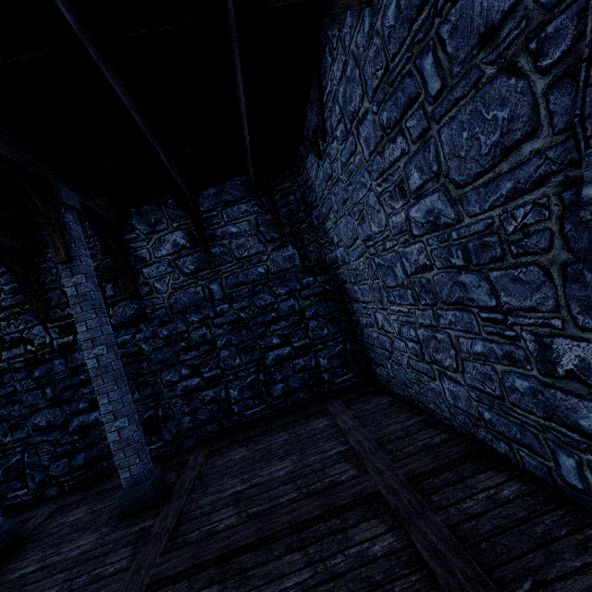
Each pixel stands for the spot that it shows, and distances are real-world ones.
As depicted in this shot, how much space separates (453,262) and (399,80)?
1.93 m

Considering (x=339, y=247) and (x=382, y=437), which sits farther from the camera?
(x=339, y=247)

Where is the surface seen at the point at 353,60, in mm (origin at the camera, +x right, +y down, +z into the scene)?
(721, -2937, 3693)

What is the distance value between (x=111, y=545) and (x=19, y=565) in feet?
5.08

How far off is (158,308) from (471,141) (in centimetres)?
705

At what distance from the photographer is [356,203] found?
5.00 m

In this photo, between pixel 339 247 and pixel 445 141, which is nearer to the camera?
pixel 445 141

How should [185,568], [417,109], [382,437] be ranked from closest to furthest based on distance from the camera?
1. [417,109]
2. [185,568]
3. [382,437]

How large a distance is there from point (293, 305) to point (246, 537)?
15.5 feet

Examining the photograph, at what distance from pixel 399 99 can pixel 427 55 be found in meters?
0.55

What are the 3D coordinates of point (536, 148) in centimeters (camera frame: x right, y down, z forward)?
(156, -96, 192)

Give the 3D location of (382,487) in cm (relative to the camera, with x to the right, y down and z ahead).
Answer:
(99, 219, 339)

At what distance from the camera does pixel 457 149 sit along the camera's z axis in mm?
2551

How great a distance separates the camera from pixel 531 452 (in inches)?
111

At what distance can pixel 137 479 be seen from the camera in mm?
4730

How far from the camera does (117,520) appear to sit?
462 cm

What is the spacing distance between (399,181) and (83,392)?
25.4 feet

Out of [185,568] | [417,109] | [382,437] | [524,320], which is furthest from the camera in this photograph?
[382,437]

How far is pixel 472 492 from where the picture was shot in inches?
116

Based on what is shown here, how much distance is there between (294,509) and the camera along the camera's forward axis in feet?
11.5

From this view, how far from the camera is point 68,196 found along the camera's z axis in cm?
506

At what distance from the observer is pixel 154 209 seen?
746 centimetres

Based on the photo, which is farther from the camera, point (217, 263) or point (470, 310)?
point (217, 263)
